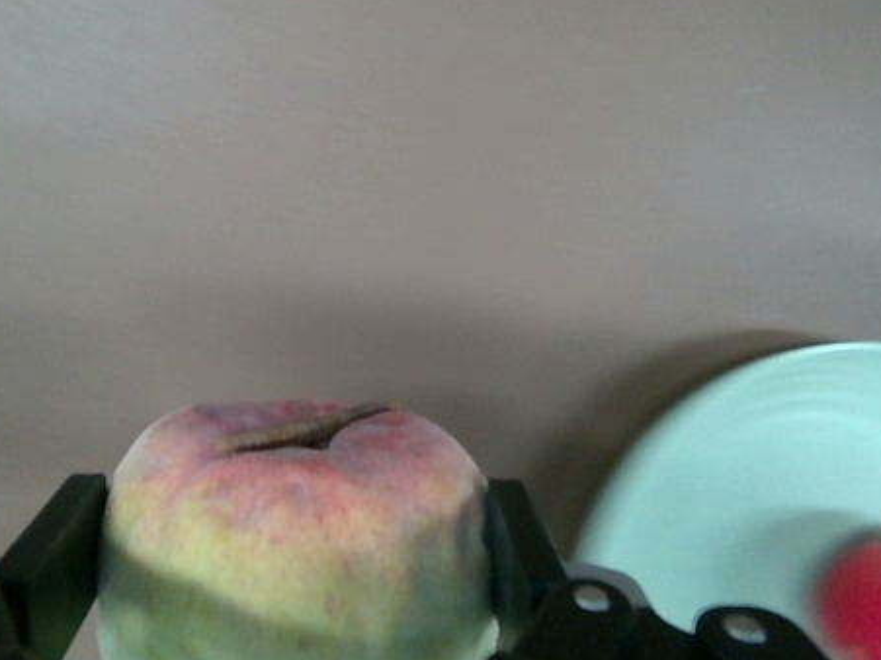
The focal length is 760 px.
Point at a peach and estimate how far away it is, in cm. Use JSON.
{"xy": [295, 541], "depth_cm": 12.6}
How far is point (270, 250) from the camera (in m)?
0.315
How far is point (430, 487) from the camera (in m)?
0.140
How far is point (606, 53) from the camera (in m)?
0.319
